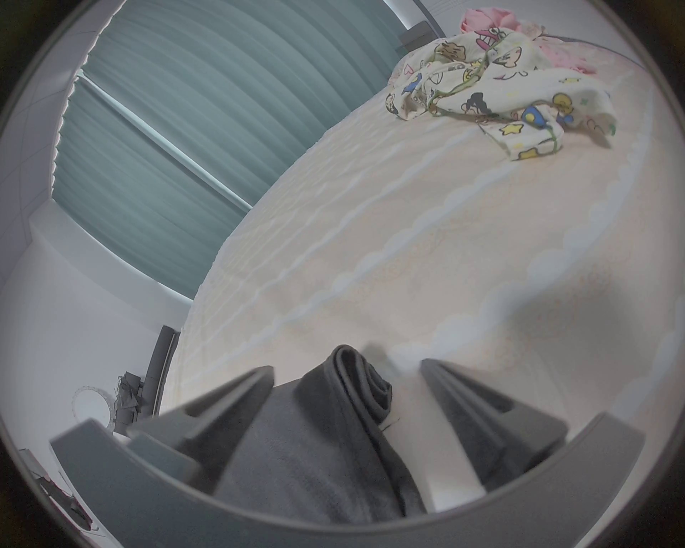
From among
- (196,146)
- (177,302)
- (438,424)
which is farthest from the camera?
(177,302)

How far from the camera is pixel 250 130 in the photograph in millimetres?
987

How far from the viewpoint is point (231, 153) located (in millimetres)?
1063

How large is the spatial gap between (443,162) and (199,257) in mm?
2114

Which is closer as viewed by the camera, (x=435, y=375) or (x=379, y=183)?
(x=435, y=375)

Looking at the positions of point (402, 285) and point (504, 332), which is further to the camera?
point (402, 285)

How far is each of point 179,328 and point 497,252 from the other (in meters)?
2.58

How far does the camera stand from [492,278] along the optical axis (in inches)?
3.09

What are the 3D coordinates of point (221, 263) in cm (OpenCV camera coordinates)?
(-54.8, -5.2, 74.9)

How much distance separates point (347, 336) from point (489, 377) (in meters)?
0.09

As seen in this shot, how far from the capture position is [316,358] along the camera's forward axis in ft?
0.42

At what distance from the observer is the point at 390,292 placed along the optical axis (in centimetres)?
11.7

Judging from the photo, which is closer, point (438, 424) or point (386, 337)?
point (438, 424)

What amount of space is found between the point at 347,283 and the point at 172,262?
2.30m

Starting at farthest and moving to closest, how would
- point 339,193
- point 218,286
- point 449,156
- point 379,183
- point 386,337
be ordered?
point 218,286 → point 339,193 → point 379,183 → point 449,156 → point 386,337

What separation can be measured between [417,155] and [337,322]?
19.6 cm

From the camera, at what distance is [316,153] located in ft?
2.01

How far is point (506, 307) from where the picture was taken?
0.224ft

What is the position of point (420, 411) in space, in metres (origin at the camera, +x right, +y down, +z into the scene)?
(0.037, 0.064, 0.070)

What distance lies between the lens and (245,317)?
0.25m

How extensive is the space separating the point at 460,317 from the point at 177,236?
211.0 cm

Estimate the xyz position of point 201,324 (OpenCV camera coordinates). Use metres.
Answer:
(-0.412, 0.148, 0.453)

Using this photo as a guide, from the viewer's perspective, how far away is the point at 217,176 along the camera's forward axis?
114.3 cm
